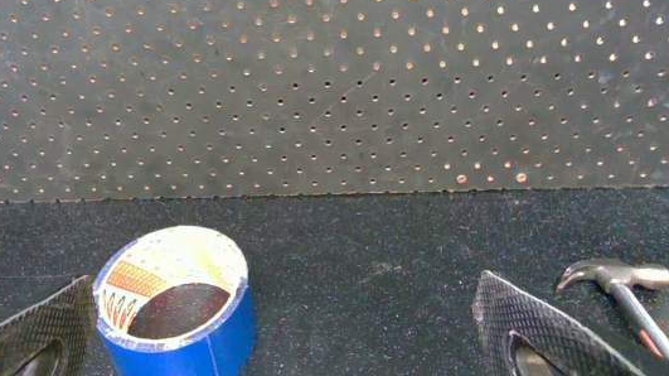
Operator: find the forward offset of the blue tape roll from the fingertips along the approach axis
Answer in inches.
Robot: approx. 2.6 inches
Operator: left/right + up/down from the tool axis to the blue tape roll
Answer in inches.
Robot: left 1.6 inches, down 4.7 inches
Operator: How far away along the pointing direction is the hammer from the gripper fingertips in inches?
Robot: approx. 5.0 inches
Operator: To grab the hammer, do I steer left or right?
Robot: right
